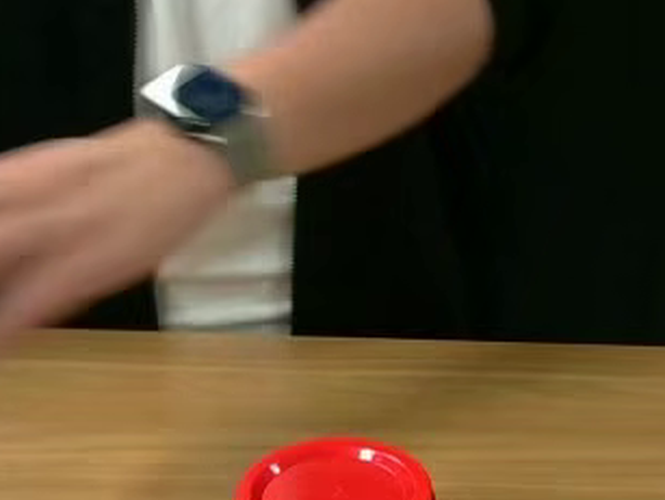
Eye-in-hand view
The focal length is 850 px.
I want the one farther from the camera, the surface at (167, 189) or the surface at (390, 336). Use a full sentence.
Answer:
Of the pair the surface at (167, 189) and the surface at (390, 336), the one farther out is the surface at (390, 336).
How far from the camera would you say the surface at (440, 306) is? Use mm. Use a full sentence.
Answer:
In camera coordinates, the surface at (440, 306) has a depth of 696 millimetres.
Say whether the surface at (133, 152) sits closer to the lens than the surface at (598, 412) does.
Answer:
yes
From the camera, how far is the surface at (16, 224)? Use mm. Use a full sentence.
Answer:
Measured from the camera, the surface at (16, 224) is 358 millimetres away.
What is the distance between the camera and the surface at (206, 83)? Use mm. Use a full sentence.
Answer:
Relative to the camera, the surface at (206, 83) sits at a depth of 411 millimetres.
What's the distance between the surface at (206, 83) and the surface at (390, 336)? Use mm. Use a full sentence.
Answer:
The actual distance between the surface at (206, 83) and the surface at (390, 336) is close to 341 millimetres.
